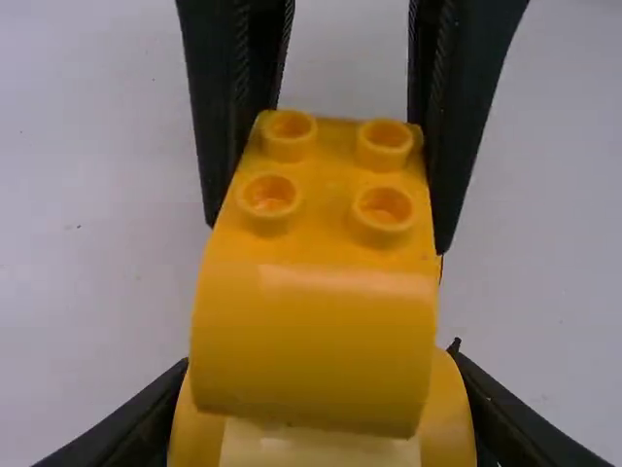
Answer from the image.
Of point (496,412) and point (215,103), point (496,412) is lower.
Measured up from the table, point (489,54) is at 8.0 cm.
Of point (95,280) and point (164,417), point (164,417) is higher.
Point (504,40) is 8.1 cm above the table.
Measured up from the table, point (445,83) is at 7.6 cm.
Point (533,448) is 4.6 cm above the table.
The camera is 10.9 cm above the table.
